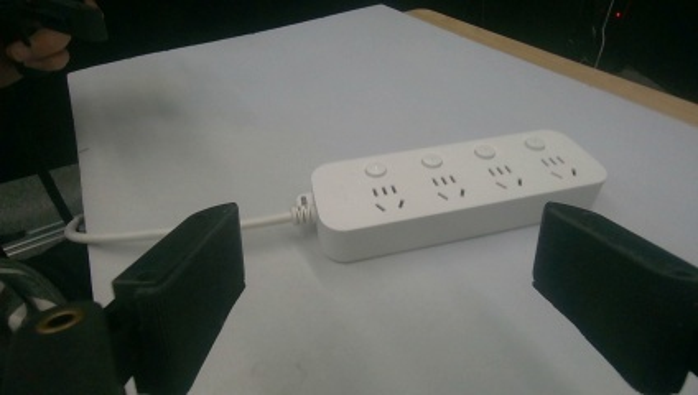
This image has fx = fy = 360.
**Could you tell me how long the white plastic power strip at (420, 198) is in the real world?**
0.199 meters

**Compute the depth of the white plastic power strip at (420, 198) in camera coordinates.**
0.230 meters

